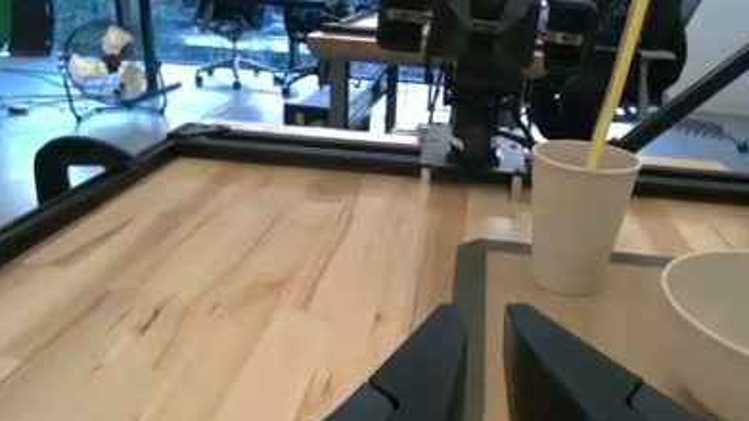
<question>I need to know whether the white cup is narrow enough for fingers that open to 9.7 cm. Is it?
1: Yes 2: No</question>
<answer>1</answer>
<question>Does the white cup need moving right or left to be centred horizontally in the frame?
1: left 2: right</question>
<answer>1</answer>
